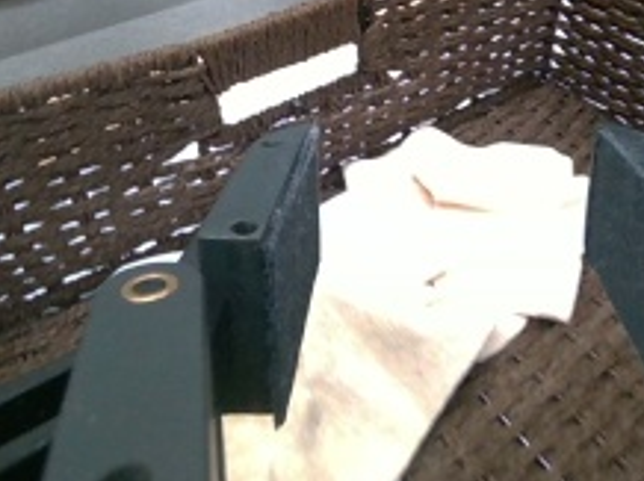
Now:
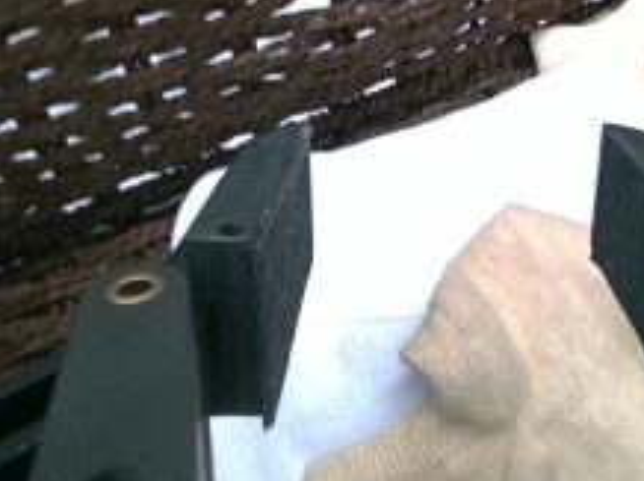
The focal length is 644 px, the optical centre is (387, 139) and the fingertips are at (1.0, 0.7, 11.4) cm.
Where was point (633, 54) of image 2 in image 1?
[404, 175]
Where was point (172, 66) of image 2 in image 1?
[101, 197]
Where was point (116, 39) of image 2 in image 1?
[67, 183]
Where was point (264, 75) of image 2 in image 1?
[159, 201]
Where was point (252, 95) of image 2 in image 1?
[152, 214]
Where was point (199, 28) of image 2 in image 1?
[117, 174]
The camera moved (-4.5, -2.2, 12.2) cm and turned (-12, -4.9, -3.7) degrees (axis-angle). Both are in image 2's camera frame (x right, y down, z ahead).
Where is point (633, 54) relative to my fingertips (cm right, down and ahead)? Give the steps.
In image 1: (404, 175)
Lens distortion: small
Without the rotation = (404, 175) rotated by (12, 4.9, 3.7) degrees = (462, 42)
Shift in x = 462 - 633 = -171 px
Pixels from centre = 462 - 387 = 75 px
Depth = (focal length * move right - pixels from centre * move ahead) / shift = (644 * (-4.5) - 75 * 12.2) / (-171) = (-2898 - 915) / (-171) = -3813 / (-171) = 22.3 cm
Right of the camera = (x - centre x) * depth / focal length = (633 - 387) * 22.3 / 644 = 8.5 cm
Down from the camera = (y - centre y) * depth / focal length = (54 - 139) * 22.3 / 644 = -2.9 cm
Offset = (right, down, depth) - fingertips = (8.5, -2.9, 22.3) - (1.0, 0.7, 11.4) = (7.5, -3.6, 10.9) cm
Would closing now pinch that exact spot? no
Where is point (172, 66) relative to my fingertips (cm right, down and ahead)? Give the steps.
In image 1: (101, 197)
Lens distortion: small, but the parallax is too slight for a reliable depth
Estimated depth ~ 16.7 cm
Right of the camera = (x - centre x) * depth / focal length = (172 - 387) * 16.7 / 644 = -5.6 cm
Down from the camera = (y - centre y) * depth / focal length = (66 - 139) * 16.7 / 644 = -1.9 cm
Offset = (right, down, depth) - fingertips = (-5.6, -1.9, 16.7) - (1.0, 0.7, 11.4) = (-6.6, -2.6, 5.3) cm
Would closing now pinch that exact spot? no
